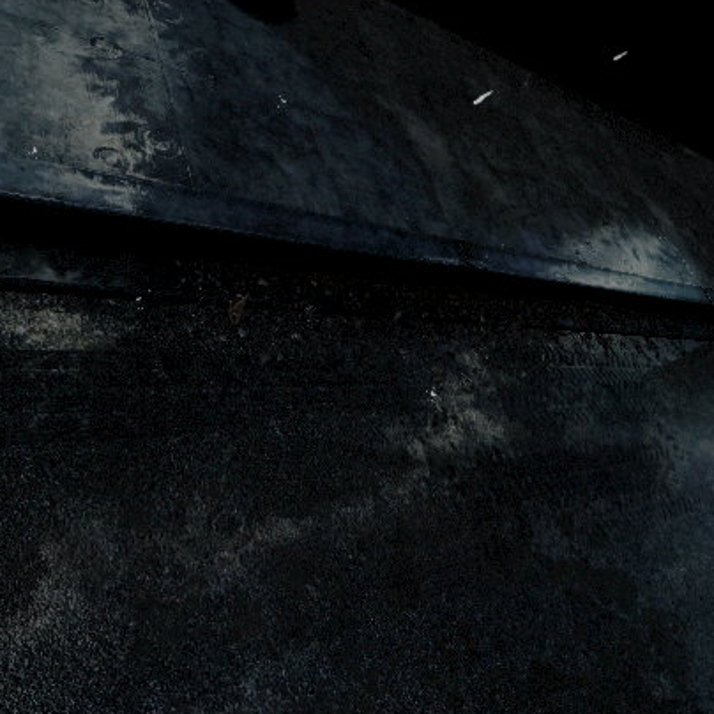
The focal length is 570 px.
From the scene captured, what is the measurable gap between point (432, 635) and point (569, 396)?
117 inches

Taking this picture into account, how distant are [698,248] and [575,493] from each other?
643 centimetres

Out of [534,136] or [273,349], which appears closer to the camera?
[273,349]

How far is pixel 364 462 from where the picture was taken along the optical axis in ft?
12.1

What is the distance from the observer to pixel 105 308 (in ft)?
10.6

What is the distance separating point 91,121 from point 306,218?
1.53 metres

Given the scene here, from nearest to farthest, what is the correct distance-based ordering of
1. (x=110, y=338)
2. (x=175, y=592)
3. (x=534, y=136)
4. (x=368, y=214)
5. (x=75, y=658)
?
1. (x=75, y=658)
2. (x=175, y=592)
3. (x=110, y=338)
4. (x=368, y=214)
5. (x=534, y=136)

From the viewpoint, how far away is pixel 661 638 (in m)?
4.39

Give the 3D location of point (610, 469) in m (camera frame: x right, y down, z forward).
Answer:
(2.30, 1.03, 5.21)

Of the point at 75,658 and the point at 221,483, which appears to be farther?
the point at 221,483

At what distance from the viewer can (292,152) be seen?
4600 millimetres

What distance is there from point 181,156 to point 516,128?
5.25 meters

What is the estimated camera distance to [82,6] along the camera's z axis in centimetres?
413

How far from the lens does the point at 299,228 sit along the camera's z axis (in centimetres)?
411

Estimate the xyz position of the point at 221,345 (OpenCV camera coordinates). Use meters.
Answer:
(-0.87, -0.07, 3.56)

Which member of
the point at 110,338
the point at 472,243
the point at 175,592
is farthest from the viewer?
the point at 472,243

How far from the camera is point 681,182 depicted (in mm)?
10785

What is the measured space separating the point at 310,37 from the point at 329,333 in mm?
3441

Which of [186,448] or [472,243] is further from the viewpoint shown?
[472,243]

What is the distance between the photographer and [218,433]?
10.5 feet

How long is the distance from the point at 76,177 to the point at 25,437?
1552mm

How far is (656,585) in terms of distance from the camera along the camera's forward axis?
4.69 meters

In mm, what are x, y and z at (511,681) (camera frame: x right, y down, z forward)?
(944, 1995, 3427)
